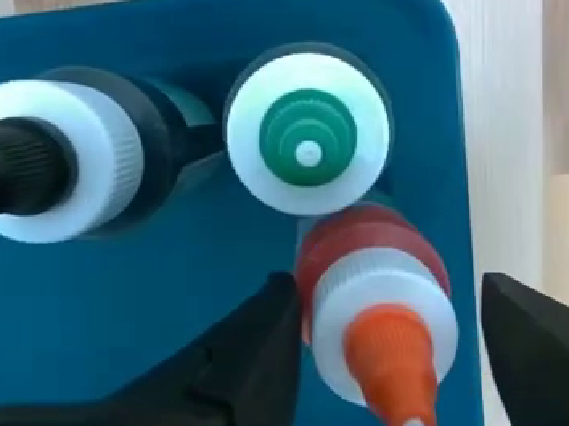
how far the orange-capped food coloring bottle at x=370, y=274 from gripper fingers
(in cm) Return JSON.
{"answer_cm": 2.1}
